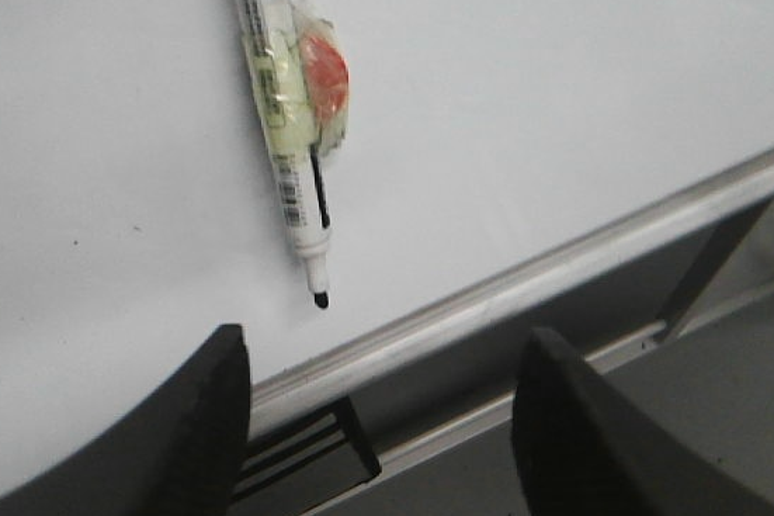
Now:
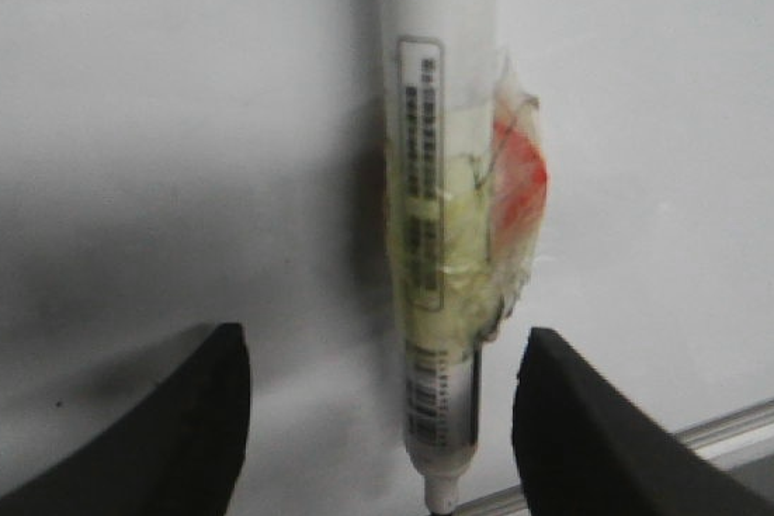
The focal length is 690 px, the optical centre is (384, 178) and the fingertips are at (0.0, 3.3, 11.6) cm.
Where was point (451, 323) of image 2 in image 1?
[292, 134]
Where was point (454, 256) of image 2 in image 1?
[285, 90]
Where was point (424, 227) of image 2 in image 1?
[266, 73]
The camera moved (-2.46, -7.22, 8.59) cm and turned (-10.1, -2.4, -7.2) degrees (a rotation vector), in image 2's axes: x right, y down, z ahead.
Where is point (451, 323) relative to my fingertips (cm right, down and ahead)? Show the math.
Match in image 1: (292, 134)
Lens distortion: small
With the camera's turn undone = (292, 134) rotated by (10.1, 2.4, 7.2) degrees = (333, 0)
Disparity in y = 0 − 323 = -323 px
Pixels from centre = 0 − 178 = -178 px
Depth = (focal length × move down − pixels from centre × move ahead) ÷ disparity = (690 × (-7.22) − (-178) × 8.59) ÷ (-323) = (-4981.8 − (-1529.02)) ÷ (-323) = -3452.78 ÷ (-323) = 10.7 cm
Right of the camera = (x − centre x) × depth ÷ focal length = (451 − 384) × 10.7 ÷ 690 = 1.0 cm
Down from the camera = (y − centre y) × depth ÷ focal length = (323 − 178) × 10.7 ÷ 690 = 2.2 cm
Offset = (right, down, depth) − fingertips = (1.0, 2.2, 10.7) − (0.0, 3.3, 11.6) = (1.0, -1.1, -0.9) cm
Is that point where the fingertips would close? maybe
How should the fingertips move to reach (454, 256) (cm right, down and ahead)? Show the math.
Match in image 1: (285, 90)
Lens distortion: small
With the camera's turn undone = (285, 90) rotated by (10.1, 2.4, 7.2) degrees = (331, -47)
Disparity in y = -47 − 256 = -303 px
Pixels from centre = -47 − 178 = -225 px
Depth = (focal length × move down − pixels from centre × move ahead) ÷ disparity = (690 × (-7.22) − (-225) × 8.59) ÷ (-303) = (-4981.8 − (-1932.75)) ÷ (-303) = -3049.05 ÷ (-303) = 10.1 cm
Right of the camera = (x − centre x) × depth ÷ focal length = (454 − 384) × 10.1 ÷ 690 = 1.0 cm
Down from the camera = (y − centre y) × depth ÷ focal length = (256 − 178) × 10.1 ÷ 690 = 1.1 cm
Offset = (right, down, depth) − fingertips = (1.0, 1.1, 10.1) − (0.0, 3.3, 11.6) = (1.0, -2.2, -1.5) cm
Is that point where the fingertips would close? no
